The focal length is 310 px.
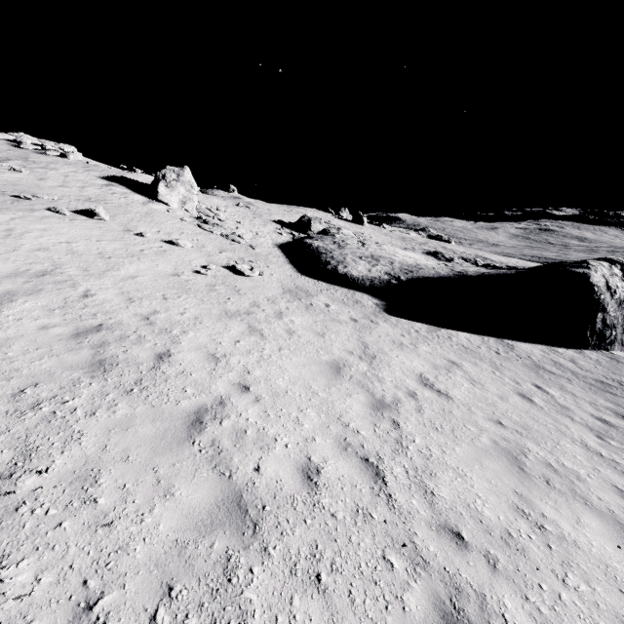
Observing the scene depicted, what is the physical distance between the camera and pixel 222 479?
409cm

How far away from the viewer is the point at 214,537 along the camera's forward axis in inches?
132

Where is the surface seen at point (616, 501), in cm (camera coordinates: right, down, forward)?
(528, 329, 541)

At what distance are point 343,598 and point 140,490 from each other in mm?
2515

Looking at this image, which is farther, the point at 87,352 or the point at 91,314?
the point at 91,314

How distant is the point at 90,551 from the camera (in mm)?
3000

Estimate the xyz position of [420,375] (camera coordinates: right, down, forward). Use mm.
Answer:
(3190, 1874, 9156)

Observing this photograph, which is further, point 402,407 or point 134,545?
point 402,407

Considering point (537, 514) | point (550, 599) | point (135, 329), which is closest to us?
point (550, 599)

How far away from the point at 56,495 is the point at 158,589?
64.4 inches

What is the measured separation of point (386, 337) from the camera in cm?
1202

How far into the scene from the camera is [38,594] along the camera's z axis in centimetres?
263

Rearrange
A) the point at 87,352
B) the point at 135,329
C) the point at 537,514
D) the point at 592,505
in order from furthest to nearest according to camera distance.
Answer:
the point at 135,329 > the point at 87,352 > the point at 592,505 > the point at 537,514

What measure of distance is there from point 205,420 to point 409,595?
11.5ft

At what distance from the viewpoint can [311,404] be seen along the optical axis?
6.30m

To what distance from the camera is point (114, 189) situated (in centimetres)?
2205

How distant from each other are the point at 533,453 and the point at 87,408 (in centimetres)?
823

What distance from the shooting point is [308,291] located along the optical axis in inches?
643

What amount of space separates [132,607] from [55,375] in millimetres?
4240

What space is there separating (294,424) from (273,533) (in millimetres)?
2078

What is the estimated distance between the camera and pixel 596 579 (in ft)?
12.6

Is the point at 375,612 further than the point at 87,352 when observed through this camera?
No

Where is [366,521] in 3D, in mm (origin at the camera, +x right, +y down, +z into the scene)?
(685, 2649, 3951)
